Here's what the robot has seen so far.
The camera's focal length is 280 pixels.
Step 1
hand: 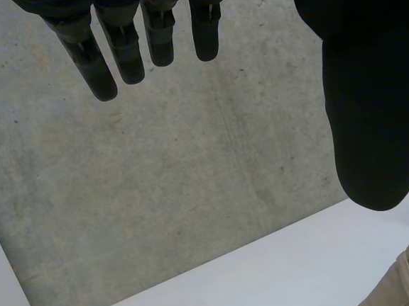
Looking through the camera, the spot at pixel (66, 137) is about 63.0cm away.
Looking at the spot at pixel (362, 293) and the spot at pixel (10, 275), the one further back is the spot at pixel (10, 275).
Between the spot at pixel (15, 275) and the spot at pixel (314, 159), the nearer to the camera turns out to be the spot at pixel (15, 275).
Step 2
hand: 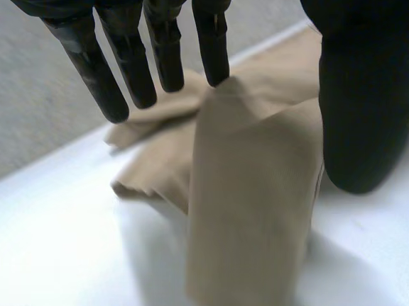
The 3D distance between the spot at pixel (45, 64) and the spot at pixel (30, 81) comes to 4.7cm.
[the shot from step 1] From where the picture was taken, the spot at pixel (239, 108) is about 70.1cm away.
